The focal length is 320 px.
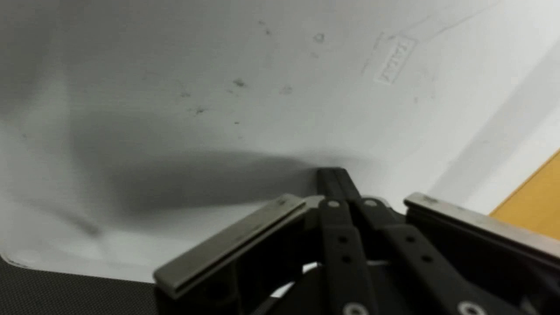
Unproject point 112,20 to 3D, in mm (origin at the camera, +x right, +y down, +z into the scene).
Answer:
(-63, -52, 122)

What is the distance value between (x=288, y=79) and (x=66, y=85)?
0.09 m

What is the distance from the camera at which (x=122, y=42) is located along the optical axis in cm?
12.7

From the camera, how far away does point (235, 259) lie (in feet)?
0.32

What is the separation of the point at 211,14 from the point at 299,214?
0.08 m

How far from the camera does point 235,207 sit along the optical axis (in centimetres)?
18.7

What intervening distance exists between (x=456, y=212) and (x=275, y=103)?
0.09 m

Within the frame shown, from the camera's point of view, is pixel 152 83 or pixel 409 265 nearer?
pixel 409 265

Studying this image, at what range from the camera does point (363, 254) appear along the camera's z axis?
9.5cm

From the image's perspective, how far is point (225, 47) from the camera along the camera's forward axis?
133mm

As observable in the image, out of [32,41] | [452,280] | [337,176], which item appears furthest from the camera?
[337,176]

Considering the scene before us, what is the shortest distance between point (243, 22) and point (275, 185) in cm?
8.9

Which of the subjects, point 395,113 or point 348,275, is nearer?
point 348,275

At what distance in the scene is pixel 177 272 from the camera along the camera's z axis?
0.09 meters

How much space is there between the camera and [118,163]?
15.8 centimetres

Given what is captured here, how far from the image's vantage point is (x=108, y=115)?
0.470 feet

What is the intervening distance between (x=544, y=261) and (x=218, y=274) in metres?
0.10

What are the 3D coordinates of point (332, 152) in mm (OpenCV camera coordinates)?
(28, -3, 173)

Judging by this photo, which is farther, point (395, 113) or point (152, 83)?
point (395, 113)

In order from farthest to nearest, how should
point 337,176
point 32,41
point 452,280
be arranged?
point 337,176
point 32,41
point 452,280

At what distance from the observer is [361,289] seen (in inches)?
3.17

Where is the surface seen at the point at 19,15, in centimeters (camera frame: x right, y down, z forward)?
(-9.4, -5.2, 11.6)

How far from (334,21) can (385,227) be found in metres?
0.09
